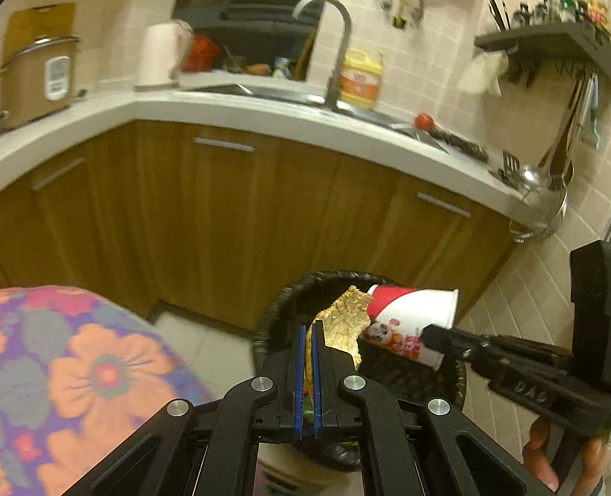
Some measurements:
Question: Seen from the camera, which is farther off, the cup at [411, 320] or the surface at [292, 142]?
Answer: the surface at [292, 142]

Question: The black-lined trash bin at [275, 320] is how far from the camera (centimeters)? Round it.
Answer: 30 cm

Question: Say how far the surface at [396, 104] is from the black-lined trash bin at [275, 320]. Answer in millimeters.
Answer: 959 mm

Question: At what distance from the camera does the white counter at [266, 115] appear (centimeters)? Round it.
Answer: 48 cm

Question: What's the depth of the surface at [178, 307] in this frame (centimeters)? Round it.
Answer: 103 cm

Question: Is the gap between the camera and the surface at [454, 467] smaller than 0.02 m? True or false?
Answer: false

